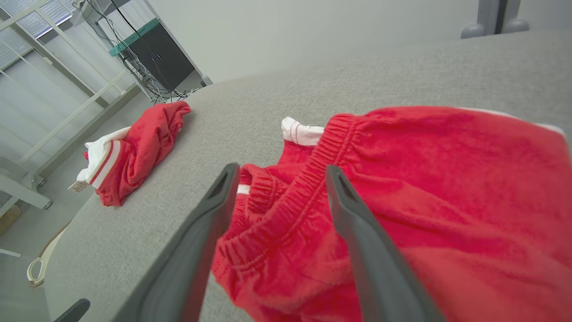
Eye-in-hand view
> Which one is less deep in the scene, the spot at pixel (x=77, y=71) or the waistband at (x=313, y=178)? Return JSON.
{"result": "waistband at (x=313, y=178)"}
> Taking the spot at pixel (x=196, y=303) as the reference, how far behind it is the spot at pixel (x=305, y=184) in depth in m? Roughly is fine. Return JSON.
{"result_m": 0.07}
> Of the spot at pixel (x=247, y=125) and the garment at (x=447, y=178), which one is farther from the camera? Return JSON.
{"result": "spot at pixel (x=247, y=125)"}
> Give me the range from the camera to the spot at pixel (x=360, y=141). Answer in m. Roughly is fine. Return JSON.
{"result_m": 0.13}
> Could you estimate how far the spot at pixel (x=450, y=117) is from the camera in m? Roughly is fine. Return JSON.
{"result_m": 0.12}
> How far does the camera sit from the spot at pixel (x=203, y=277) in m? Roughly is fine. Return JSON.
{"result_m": 0.07}
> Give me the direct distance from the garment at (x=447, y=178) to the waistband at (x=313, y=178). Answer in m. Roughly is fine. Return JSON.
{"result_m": 0.07}
